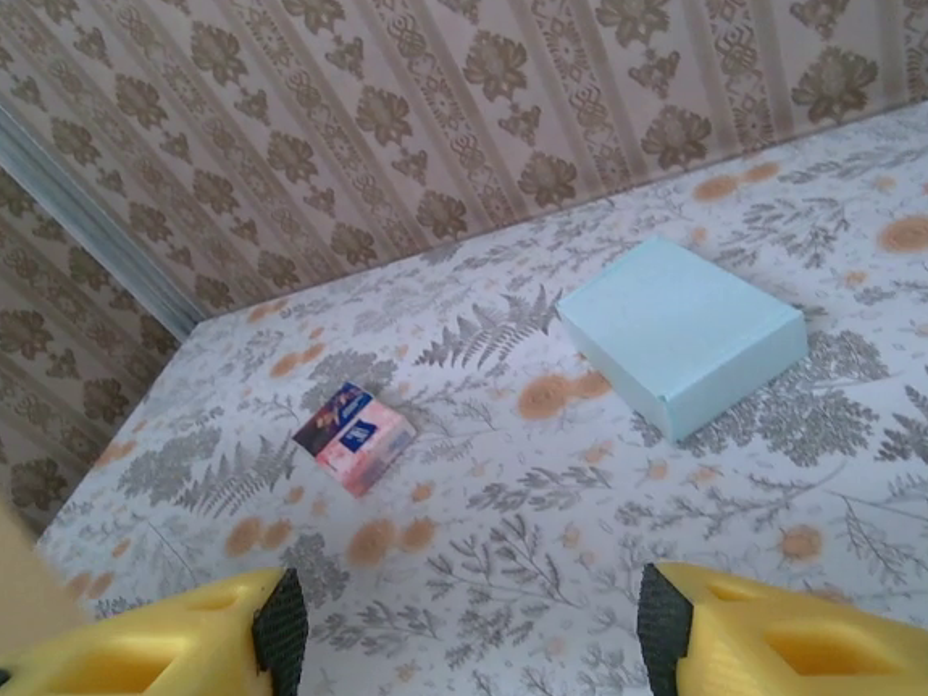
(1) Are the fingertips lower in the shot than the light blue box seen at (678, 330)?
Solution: Yes.
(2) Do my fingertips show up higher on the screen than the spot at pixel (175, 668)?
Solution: Yes.
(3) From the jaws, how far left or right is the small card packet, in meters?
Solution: Best guess: 0.091 metres left.
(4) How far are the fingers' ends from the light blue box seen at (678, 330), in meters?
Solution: Something like 0.357 metres.
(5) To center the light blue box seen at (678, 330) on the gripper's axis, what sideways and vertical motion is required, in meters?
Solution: You'd move 0.143 metres right and 0.091 metres down.
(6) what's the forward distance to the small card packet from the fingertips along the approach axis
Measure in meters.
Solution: Close to 0.382 metres.
